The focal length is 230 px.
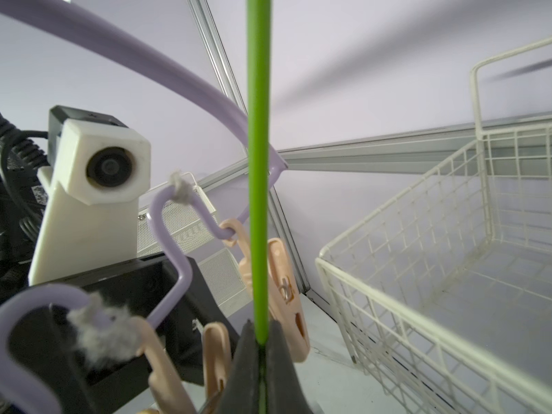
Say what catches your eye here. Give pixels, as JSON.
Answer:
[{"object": "wire basket", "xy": [470, 250]}]

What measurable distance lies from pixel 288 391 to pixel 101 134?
111 millimetres

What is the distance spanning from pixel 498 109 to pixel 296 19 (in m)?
0.245

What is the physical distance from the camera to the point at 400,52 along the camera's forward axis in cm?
21.4

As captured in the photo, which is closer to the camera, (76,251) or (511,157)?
(76,251)

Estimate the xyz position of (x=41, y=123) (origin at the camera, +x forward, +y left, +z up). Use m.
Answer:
(0.418, 0.459, 0.151)

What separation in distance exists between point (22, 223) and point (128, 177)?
0.093 metres

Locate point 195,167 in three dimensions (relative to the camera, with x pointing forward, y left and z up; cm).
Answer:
(55.5, 20.0, 9.1)

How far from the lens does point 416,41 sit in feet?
0.655

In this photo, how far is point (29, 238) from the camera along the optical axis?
14.0 cm

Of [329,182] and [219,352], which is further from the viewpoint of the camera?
[329,182]

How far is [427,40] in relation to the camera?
0.633 ft

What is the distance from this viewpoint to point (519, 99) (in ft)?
0.545

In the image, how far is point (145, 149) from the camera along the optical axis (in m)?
0.114

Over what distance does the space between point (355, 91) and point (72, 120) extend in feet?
0.885

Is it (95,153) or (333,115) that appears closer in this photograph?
(95,153)

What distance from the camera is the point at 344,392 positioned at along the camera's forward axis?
435mm

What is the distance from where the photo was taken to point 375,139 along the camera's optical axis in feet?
0.903
